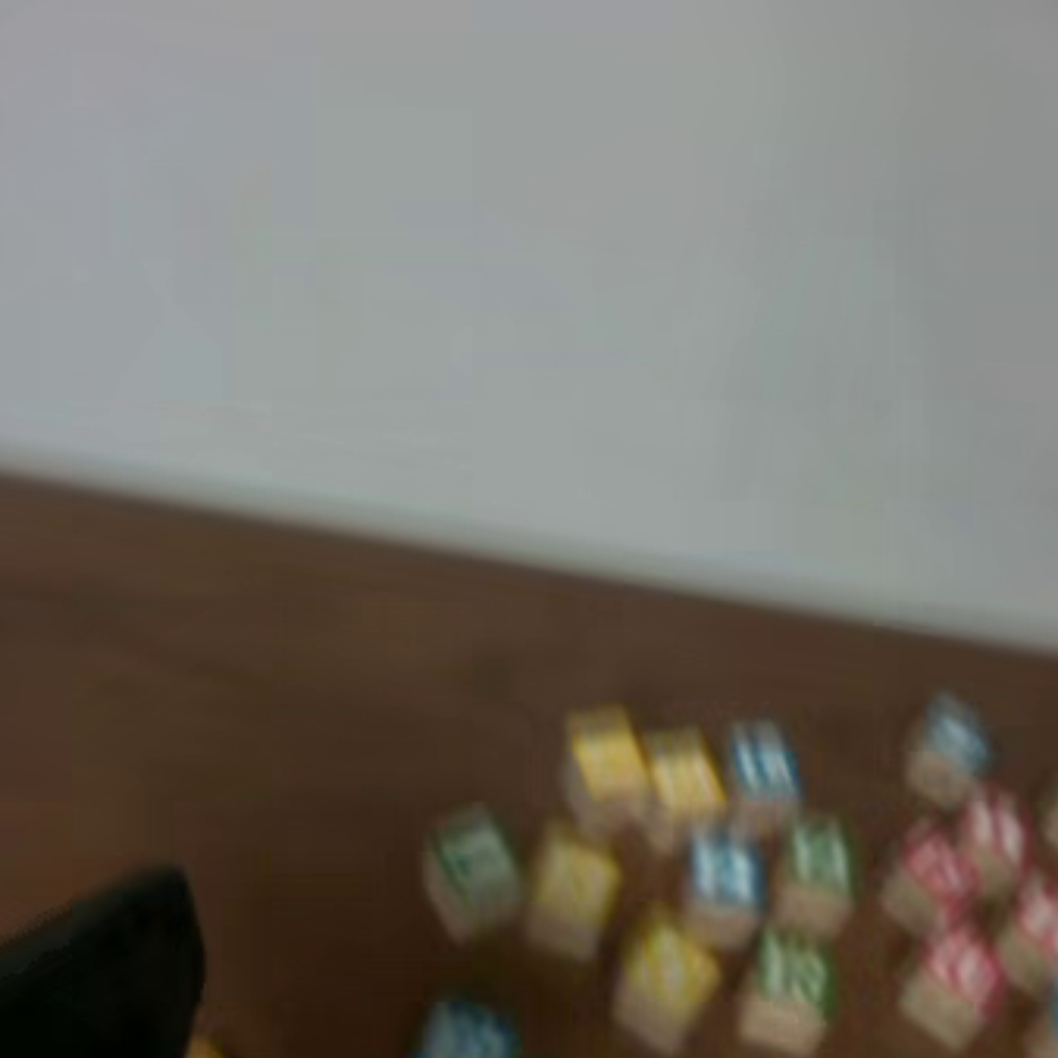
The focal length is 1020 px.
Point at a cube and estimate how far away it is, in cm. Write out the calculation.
Location: (787, 984)
Edge pixels: (774, 1046), (806, 941)
Span in pixels = sqrt((806 - 774)**2 + (1046 - 941)**2) = 110 px
Physical span ~ 4.3 cm
Depth = focal length * physical span / span in pixels = 1020 * 4.3 / 110 = 39.9 cm
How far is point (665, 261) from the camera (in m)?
0.511
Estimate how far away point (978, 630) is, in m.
0.669
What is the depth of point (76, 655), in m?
0.488
